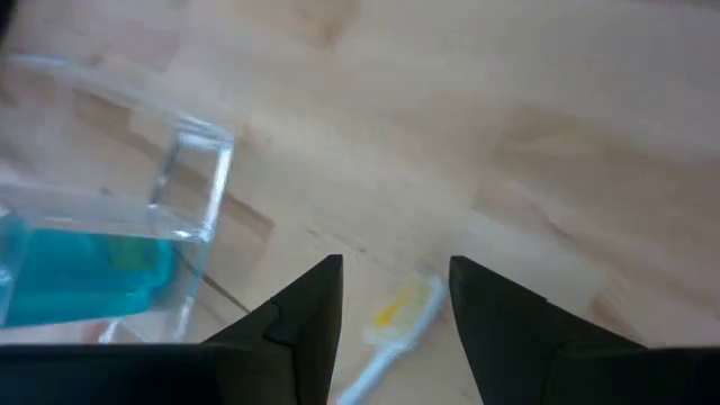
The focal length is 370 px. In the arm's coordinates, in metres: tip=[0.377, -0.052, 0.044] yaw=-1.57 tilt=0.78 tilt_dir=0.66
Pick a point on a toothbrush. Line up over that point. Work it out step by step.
Toothbrush: pixel (396, 321)
Spot straight below the gripper: (437, 274)
Error right in the picture ≈ -0.018 m
Error up in the picture ≈ -0.017 m
Picture right, in the arm's axes = (cos(yaw), sin(yaw)) = (cos(-1.57), sin(-1.57)) = (0.001, -1.000)
Picture up, in the arm's axes = (-sin(yaw), cos(yaw)) = (1.000, 0.001)
Move = error right * picture right + error up * picture up = -0.018 * (0.001, -1.000) + (-0.017) * (1.000, 0.001) = (-0.017, 0.018) m
Goal = tip + move = (0.377, -0.052) + (-0.017, 0.018) = (0.360, -0.034) m
Distance to move = sqrt((-0.017)^2 + 0.018^2) = 0.025 m
Lined up before the move (within 0.02 m)? 0.025 >= 0.02, so no
